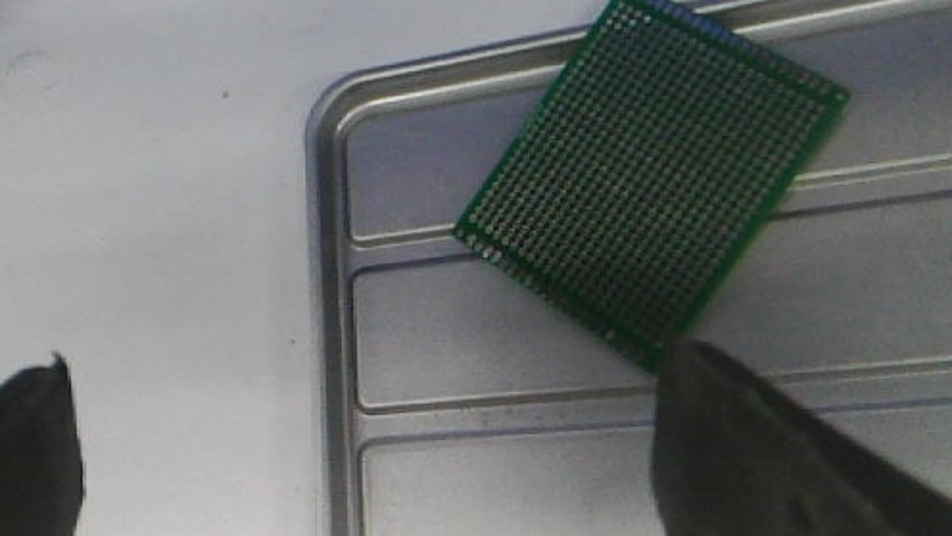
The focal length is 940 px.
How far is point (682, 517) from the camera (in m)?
0.108
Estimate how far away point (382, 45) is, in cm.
28.1
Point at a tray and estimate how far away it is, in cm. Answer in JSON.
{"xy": [488, 429], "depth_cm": 23.4}
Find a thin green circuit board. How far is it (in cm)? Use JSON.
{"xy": [663, 148], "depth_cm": 23.7}
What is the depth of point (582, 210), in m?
0.240
